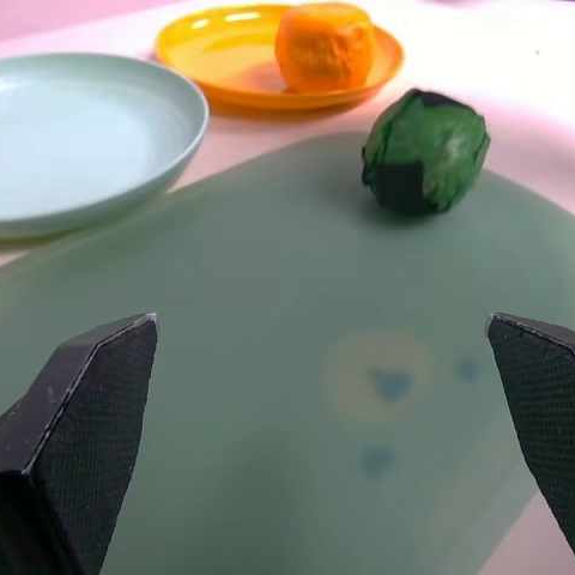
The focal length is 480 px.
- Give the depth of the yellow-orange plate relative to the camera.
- ~40.2 centimeters
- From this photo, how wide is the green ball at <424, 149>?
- ~5.6 centimeters
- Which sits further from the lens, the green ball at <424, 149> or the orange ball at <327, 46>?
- the orange ball
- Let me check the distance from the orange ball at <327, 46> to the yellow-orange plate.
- ~12.2 centimeters
